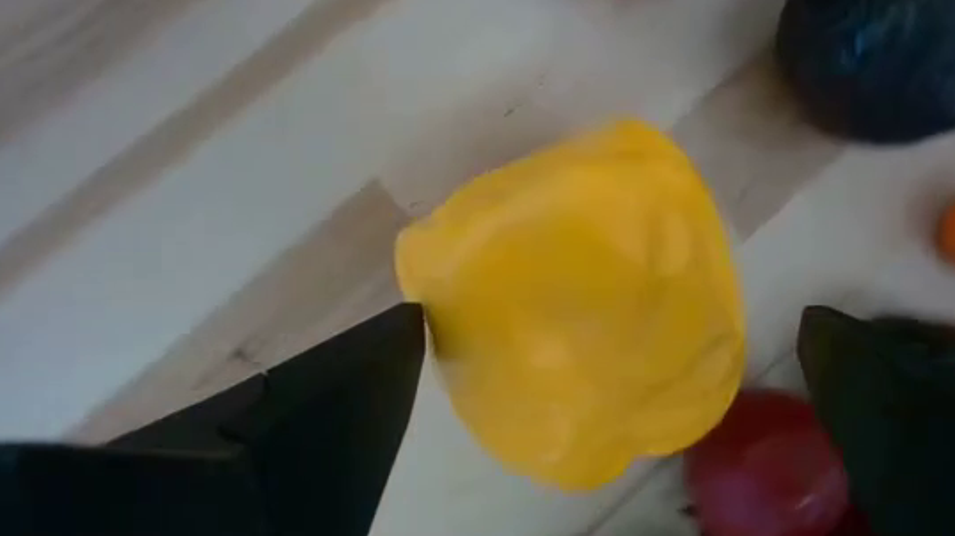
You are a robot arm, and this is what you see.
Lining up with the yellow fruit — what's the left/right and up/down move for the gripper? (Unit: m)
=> 0.007 m left; 0.005 m up
